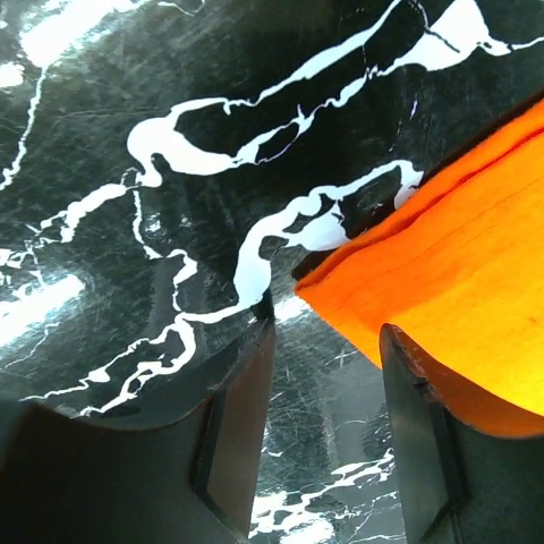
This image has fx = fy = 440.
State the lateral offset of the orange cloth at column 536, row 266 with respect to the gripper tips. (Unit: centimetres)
right 7.3 centimetres

